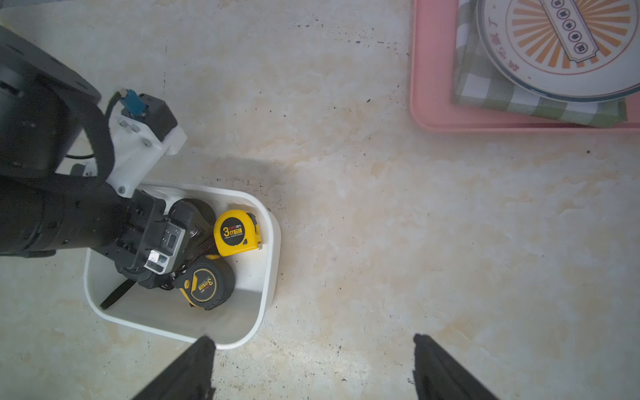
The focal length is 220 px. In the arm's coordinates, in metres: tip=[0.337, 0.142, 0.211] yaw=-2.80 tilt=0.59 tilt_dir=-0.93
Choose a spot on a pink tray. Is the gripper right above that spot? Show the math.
Pink tray: pixel (438, 115)
Going straight down, the gripper lands at: (346, 270)
Gap right in the image ≈ 0.113 m
Gap up in the image ≈ 0.178 m
Image right, in the arm's axes = (cos(yaw), sin(yaw)) = (cos(-2.80), sin(-2.80)) = (-0.942, -0.335)
Image up, in the arm's axes = (-sin(yaw), cos(yaw)) = (0.335, -0.942)
Move = gap right × image right + gap up × image up = 0.113 × (-0.942, -0.335) + 0.178 × (0.335, -0.942) = (-0.047, -0.206) m
Target = tip + move = (0.337, 0.142) + (-0.047, -0.206) = (0.290, -0.064) m
Distance to move = √((-0.047)² + (-0.206)²) = 0.211 m
Lined up (within 0.02 m)? 0.211 ≥ 0.02, so no
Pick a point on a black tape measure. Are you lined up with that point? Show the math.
Black tape measure: pixel (205, 284)
Going straight down, the gripper lands at: (346, 270)
Gap right in the image ≈ -0.169 m
Gap up in the image ≈ -0.015 m
Image right, in the arm's axes = (cos(yaw), sin(yaw)) = (cos(-2.80), sin(-2.80)) = (-0.942, -0.335)
Image up, in the arm's axes = (-sin(yaw), cos(yaw)) = (0.335, -0.942)
Move = gap right × image right + gap up × image up = -0.169 × (-0.942, -0.335) + (-0.015) × (0.335, -0.942) = (0.154, 0.071) m
Target = tip + move = (0.337, 0.142) + (0.154, 0.071) = (0.491, 0.213) m
Distance to move = √(0.154² + 0.071²) = 0.170 m
Lined up (within 0.02 m)? 0.170 ≥ 0.02, so no
